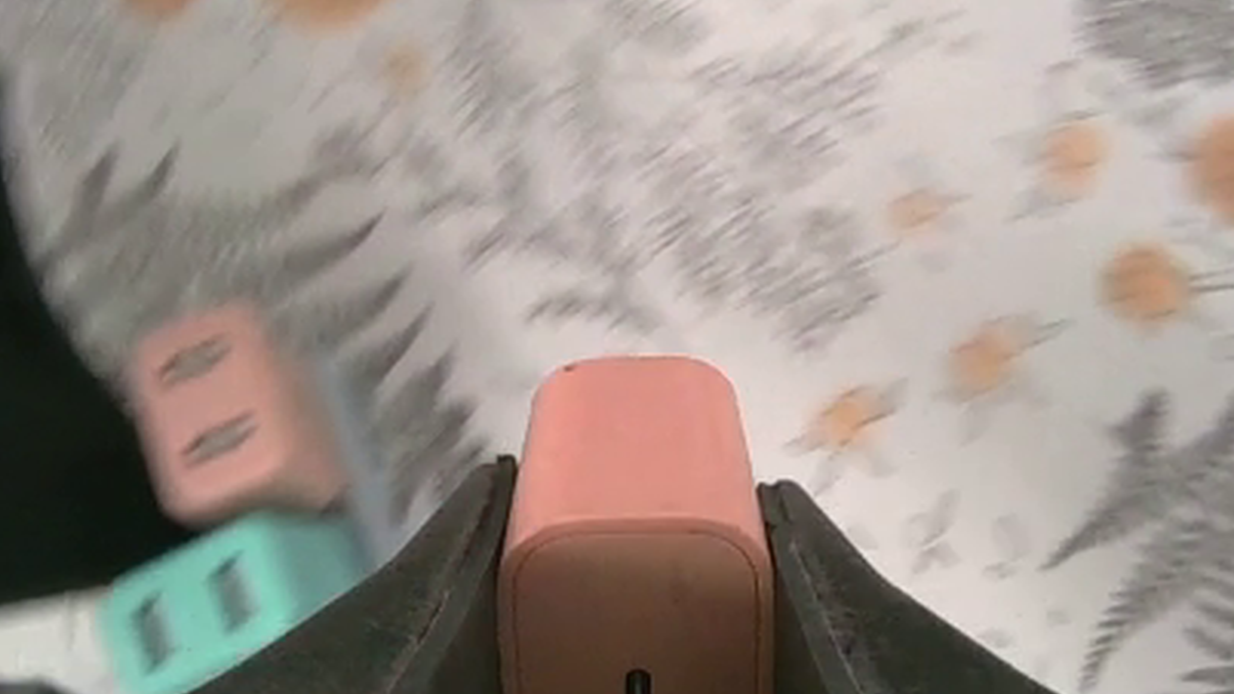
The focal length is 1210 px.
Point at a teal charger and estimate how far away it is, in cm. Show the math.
Pixel: (213, 600)
Opposite edges: (109, 656), (356, 533)
Span in pixels = √((356 − 109)² + (656 − 533)²) = 276 px
True span ≈ 5.6 cm
Depth = focal length × true span ÷ span in pixels = 1210 × 5.6 ÷ 276 = 24.6 cm
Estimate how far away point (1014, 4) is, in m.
0.312
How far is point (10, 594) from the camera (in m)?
0.225
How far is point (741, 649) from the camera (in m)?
0.091
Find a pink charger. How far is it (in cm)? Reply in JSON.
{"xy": [636, 597], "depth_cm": 11.4}
